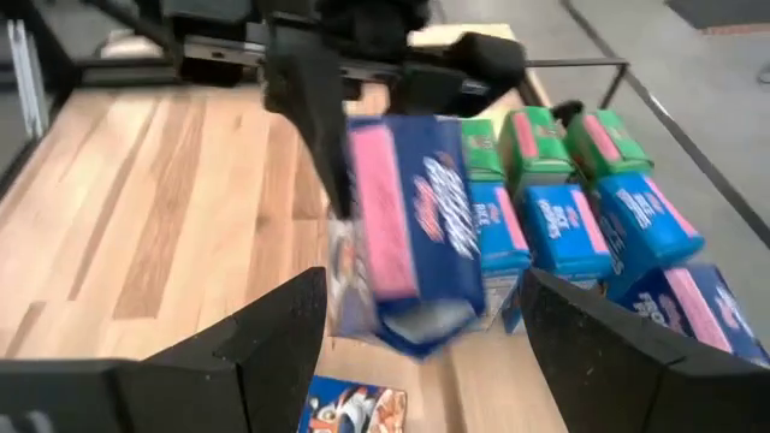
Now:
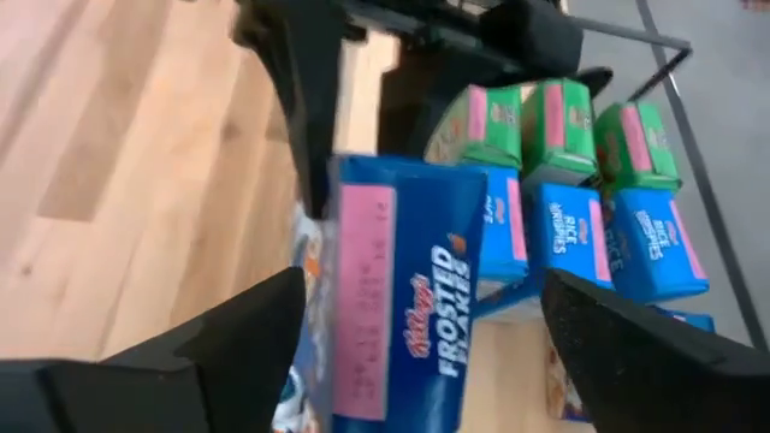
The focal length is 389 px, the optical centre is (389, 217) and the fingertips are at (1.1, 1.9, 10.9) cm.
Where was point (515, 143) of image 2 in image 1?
[497, 162]
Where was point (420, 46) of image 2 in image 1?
[399, 81]
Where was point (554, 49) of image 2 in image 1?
[503, 61]
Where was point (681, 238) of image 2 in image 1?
[664, 205]
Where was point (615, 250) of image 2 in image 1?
[612, 232]
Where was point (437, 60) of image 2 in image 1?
[414, 89]
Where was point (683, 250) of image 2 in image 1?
[670, 215]
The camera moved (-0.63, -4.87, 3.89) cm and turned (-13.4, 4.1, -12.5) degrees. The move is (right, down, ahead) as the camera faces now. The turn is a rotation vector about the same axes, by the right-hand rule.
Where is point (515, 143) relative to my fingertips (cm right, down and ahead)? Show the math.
Match in image 1: (497, 162)
Lens distortion: small
Without the rotation = (497, 162) rotated by (13.4, -4.1, 12.5) degrees = (492, 90)
Parallax in y = 90 - 143 = -53 px
Pixels from centre = 90 - 217 = -127 px
Depth = (focal length · move down - pixels from centre · move ahead) / parallax = (389 · (-4.87) - (-127) · 3.89) / (-53) = (-1894.43 - (-494.03)) / (-53) = -1400.4 / (-53) = 26.4 cm
Right of the camera = (x - centre x) · depth / focal length = (515 - 389) · 26.4 / 389 = 8.6 cm
Down from the camera = (y - centre y) · depth / focal length = (143 - 217) · 26.4 / 389 = -5.0 cm
From the fingertips = (right, down, depth) - fingertips = (8.6, -5.0, 26.4) - (1.1, 1.9, 10.9) = (7.5, -6.9, 15.5) cm
Would closing now pinch that exact spot? no
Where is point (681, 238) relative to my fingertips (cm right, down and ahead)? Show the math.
Match in image 1: (664, 205)
Lens distortion: small
Without the rotation = (664, 205) rotated by (13.4, -4.1, 12.5) degrees = (634, 171)
Parallax in y = 171 - 238 = -67 px
Pixels from centre = 171 - 217 = -46 px
Depth = (focal length · move down - pixels from centre · move ahead) / parallax = (389 · (-4.87) - (-46) · 3.89) / (-67) = (-1894.43 - (-178.94)) / (-67) = -1715.49 / (-67) = 25.6 cm
Right of the camera ≈ 19.5 cm
Down from the camera ≈ 1.4 cm
From the fingertips = (right, down, depth) - fingertips = (19.5, 1.4, 25.6) - (1.1, 1.9, 10.9) = (18.4, -0.5, 14.7) cm
Would closing now pinch that exact spot? no
